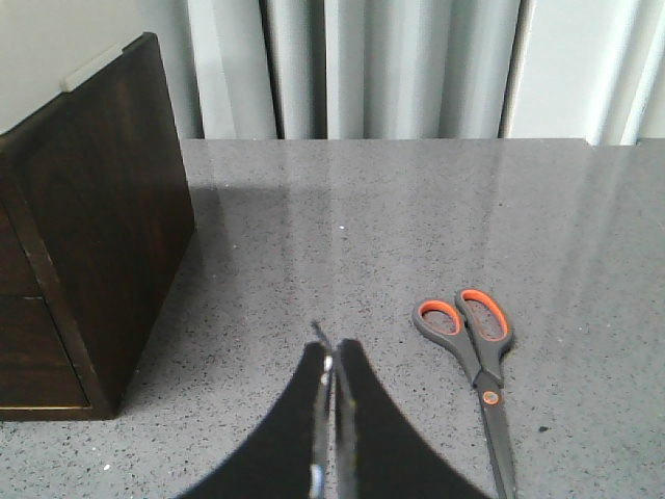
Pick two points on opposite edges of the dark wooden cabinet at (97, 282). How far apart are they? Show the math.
True span ≈ 23.6 cm
Edge pixels: (97, 73), (97, 419)
Span in pixels = 419 - 73 = 346 px
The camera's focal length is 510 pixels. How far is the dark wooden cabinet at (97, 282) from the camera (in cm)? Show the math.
Distance = focal length * true span / span in pixels = 510 * 23.6 / 346 = 34.8 cm
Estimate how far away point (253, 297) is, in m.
0.472
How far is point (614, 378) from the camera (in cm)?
38.6
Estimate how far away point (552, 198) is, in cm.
60.5
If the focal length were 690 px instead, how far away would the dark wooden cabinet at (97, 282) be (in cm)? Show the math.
Distance = focal length * true span / span in pixels = 690 * 23.6 / 346 = 47.1 cm
